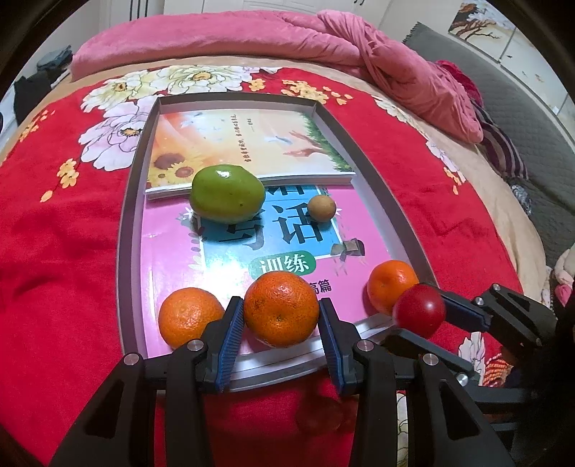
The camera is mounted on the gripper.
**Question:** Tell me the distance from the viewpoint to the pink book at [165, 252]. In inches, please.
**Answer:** Roughly 5.6in

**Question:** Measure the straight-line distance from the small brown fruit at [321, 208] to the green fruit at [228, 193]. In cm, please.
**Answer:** Roughly 7.7cm

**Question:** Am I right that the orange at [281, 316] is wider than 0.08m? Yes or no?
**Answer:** No

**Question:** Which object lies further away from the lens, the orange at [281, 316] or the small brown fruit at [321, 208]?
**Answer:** The small brown fruit

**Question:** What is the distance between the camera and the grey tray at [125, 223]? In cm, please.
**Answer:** Roughly 12.0cm

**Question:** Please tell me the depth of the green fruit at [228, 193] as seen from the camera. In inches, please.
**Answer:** Roughly 5.5in

